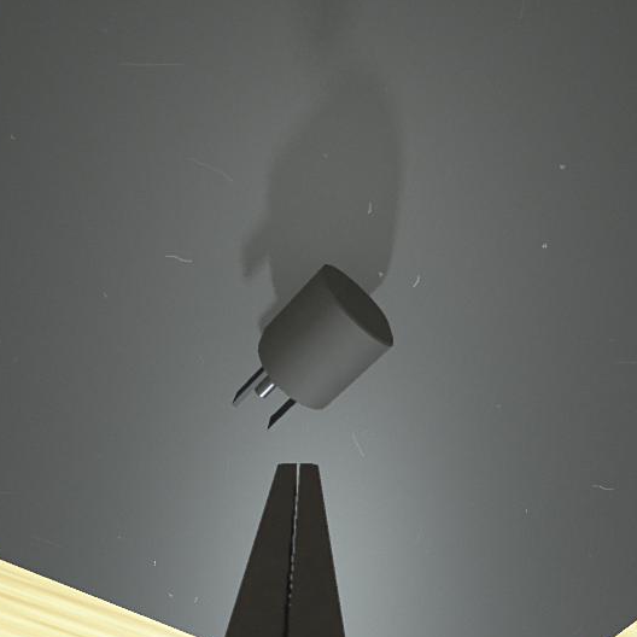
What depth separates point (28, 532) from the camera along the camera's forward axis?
174 mm

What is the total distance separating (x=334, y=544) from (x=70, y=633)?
142mm

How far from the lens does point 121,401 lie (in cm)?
14.8

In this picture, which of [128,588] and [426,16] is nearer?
[426,16]

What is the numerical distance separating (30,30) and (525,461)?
19.9cm

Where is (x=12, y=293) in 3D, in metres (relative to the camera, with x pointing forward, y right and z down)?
(0.134, -0.099, -0.008)

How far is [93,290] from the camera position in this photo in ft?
0.435

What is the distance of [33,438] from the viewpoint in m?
0.156

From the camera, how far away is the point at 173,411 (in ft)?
0.487

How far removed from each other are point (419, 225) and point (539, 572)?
6.01 inches

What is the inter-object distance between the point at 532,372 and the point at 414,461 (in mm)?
52

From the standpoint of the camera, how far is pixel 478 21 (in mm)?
102

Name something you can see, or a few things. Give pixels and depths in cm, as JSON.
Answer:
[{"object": "charger", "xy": [319, 344], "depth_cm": 9.8}]

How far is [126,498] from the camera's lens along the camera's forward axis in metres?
0.165

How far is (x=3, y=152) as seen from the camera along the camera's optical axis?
11.8cm

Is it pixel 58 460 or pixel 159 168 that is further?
pixel 58 460

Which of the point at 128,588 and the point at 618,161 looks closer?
the point at 618,161

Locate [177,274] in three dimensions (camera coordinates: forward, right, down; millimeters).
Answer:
(129, -44, -14)
